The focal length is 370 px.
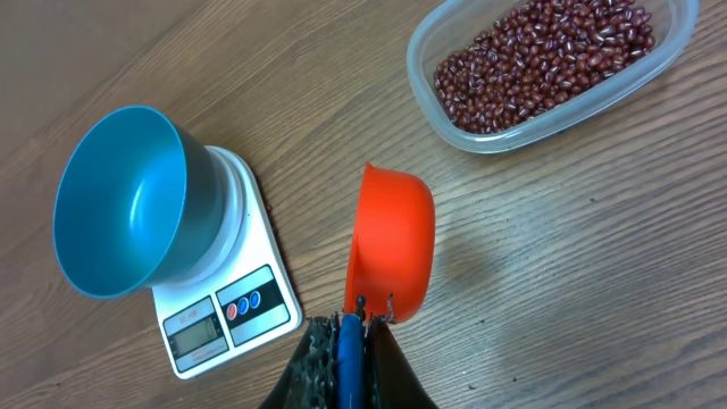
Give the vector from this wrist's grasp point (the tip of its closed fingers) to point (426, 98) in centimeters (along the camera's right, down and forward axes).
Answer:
(4.5, -10.6, 15.7)

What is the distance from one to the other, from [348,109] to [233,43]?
0.19m

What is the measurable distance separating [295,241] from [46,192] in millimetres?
445

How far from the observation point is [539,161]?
0.935ft

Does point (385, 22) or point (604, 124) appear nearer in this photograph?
point (604, 124)

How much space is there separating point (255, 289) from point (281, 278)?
0.03 meters

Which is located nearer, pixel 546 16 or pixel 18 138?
pixel 546 16

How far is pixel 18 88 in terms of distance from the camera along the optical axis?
19.95 inches

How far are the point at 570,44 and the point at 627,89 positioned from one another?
52 millimetres

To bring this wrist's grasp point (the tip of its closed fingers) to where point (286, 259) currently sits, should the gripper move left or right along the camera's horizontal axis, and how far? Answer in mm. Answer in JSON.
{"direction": "left", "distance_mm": 71}

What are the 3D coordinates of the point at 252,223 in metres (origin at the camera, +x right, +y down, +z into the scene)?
(-0.102, 0.019, 0.351)

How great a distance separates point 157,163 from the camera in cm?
38.0

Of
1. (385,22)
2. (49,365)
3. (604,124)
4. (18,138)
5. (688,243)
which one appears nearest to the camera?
(688,243)

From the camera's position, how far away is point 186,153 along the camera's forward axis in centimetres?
29.3

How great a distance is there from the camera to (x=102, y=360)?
42.6cm

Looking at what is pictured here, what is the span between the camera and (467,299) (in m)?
0.29

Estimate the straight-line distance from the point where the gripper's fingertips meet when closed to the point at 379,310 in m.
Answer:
0.02

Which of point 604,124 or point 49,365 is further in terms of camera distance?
point 49,365

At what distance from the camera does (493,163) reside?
11.73 inches

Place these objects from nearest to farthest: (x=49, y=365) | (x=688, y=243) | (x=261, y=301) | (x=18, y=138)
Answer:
(x=688, y=243), (x=261, y=301), (x=49, y=365), (x=18, y=138)

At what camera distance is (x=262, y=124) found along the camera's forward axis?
1.314 feet

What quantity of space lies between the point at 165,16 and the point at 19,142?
0.34m

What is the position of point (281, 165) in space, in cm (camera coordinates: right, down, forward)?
(-8.1, -3.9, 38.0)

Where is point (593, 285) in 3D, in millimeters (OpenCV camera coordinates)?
(162, 58, 255)

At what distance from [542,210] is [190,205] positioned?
0.884 ft

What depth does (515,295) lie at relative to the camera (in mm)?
273

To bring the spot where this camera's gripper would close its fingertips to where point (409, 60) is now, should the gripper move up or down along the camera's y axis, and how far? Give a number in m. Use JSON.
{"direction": "up", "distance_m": 0.136}
